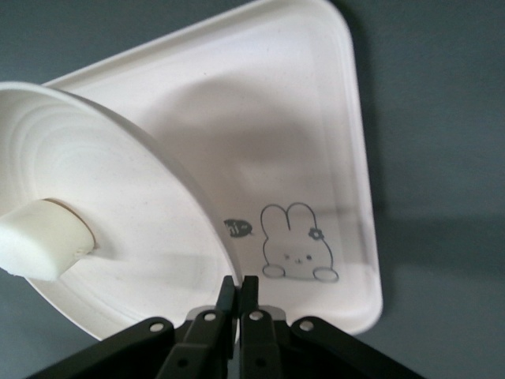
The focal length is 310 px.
Distance from the tray at x=316, y=157 to the bun at x=44, y=240?
1: 16.7 centimetres
2: 62.7 centimetres
3: 32.4 centimetres
4: 121.7 centimetres
-> 1
Give your best guess for how wide the little rabbit drawing is.
1: 4.8 centimetres
2: 8.8 centimetres
3: 16.2 centimetres
4: 2.6 centimetres
-> 1
Which of the plate and the little rabbit drawing is at the front, depth-wise?
1: the little rabbit drawing
2: the plate
-> 2
